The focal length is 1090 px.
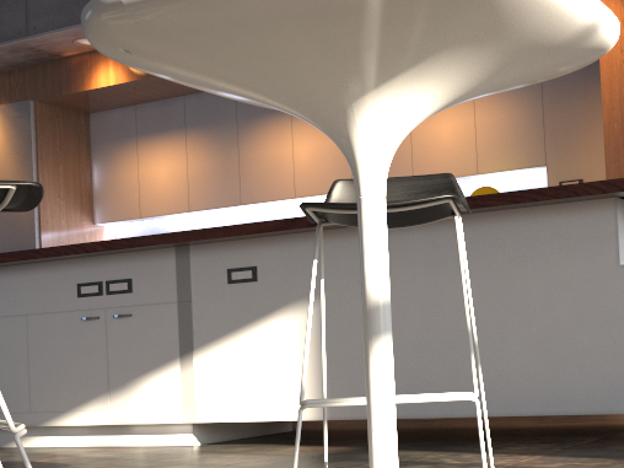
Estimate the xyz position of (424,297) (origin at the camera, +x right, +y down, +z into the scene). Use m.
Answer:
(0.45, 0.26, 4.36)

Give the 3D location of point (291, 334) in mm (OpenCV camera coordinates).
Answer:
(-86, 433, 4706)

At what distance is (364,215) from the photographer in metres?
1.92

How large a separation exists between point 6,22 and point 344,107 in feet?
22.4

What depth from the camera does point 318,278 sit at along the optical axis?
15.2 feet

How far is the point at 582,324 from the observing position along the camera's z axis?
13.0 ft

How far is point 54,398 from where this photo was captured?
5.44 meters

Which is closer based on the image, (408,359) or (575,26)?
(575,26)

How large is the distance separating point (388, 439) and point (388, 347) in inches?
6.3

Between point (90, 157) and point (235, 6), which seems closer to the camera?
point (235, 6)

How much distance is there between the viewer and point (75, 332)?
5.39 m

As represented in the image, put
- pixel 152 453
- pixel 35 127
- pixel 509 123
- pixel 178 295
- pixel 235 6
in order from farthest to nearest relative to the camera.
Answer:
pixel 35 127 > pixel 509 123 > pixel 178 295 > pixel 152 453 > pixel 235 6

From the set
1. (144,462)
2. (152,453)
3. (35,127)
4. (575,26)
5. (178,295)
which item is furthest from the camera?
(35,127)

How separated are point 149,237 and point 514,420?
2.04 m

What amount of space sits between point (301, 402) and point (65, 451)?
2960 millimetres

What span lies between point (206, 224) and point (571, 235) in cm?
502

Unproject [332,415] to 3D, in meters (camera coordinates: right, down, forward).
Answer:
(0.08, 0.76, 4.56)

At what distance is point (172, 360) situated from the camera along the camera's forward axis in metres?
5.05

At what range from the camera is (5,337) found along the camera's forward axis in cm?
566

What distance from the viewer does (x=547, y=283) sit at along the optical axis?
4.07m

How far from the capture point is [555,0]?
5.59 ft

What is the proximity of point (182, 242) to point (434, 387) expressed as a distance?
1347 millimetres

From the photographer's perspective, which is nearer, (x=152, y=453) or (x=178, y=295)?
(x=152, y=453)
